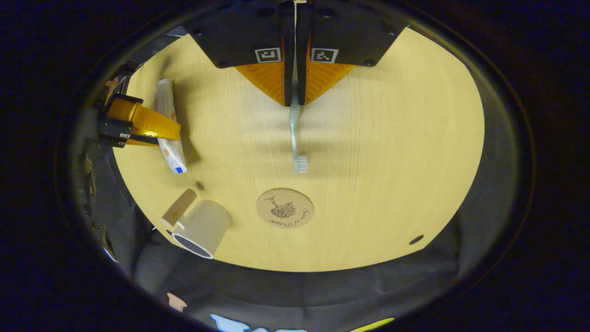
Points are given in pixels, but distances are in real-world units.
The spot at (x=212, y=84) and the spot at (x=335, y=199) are 0.273m apart.
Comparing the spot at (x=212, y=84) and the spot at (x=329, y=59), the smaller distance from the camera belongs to the spot at (x=329, y=59).
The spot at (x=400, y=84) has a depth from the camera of 0.136m.
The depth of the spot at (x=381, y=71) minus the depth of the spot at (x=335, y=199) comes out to -0.089m.
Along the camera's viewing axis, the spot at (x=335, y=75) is 0.090m out.
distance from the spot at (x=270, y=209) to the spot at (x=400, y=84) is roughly 0.300m
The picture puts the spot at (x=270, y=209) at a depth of 0.236m.
